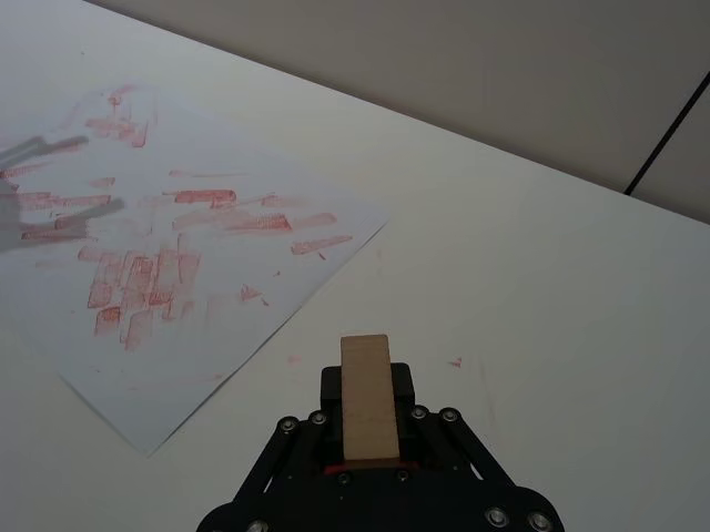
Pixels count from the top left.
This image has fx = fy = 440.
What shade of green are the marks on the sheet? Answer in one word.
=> Red
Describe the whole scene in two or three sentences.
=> A black gripper holds a tan rectangular block above a white surface. To the left lies a sheet of white paper covered in smudged red marks, with a shadow falling across its left side. Beyond the edge of the surface is a plain greyish area with a dark line at the right.
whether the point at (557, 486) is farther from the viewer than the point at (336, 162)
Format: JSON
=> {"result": false}
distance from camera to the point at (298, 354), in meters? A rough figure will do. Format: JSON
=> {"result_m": 0.24}
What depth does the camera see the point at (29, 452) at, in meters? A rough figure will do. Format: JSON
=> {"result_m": 0.19}
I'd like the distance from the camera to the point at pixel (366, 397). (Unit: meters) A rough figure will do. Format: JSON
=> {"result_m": 0.14}
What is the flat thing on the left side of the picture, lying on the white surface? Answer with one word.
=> Paper
